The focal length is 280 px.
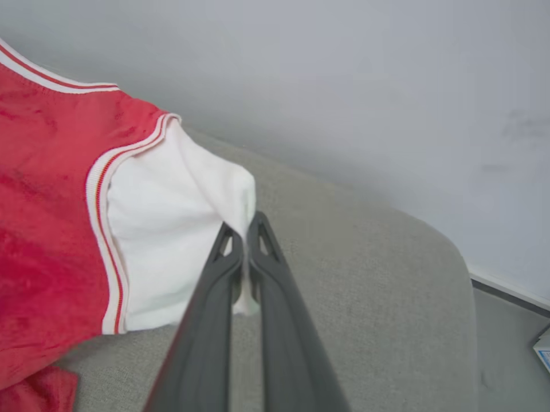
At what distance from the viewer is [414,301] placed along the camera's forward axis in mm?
366

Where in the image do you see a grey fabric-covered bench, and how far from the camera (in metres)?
[380, 274], 0.369 metres

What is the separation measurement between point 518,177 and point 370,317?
382 mm

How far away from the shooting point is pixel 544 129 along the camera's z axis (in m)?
0.419

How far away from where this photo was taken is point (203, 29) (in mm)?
406

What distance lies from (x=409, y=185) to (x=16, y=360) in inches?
24.81

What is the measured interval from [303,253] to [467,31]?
0.330m

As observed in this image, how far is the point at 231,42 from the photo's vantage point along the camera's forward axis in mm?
415

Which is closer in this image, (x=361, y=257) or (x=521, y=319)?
(x=361, y=257)

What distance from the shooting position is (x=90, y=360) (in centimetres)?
23.4

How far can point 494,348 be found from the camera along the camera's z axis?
75.2 centimetres

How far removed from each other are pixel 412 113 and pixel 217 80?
1.051 feet

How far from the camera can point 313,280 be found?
33.4cm

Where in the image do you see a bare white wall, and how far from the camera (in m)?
[391, 85], 0.419 m

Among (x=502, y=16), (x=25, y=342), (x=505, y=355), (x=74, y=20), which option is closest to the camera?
(x=25, y=342)

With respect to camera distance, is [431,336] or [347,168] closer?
[431,336]

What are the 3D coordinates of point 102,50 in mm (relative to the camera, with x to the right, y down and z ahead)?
(-317, -290, 470)

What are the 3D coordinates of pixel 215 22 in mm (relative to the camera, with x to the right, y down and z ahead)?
(-87, -271, 394)

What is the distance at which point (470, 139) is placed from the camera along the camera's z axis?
461 mm
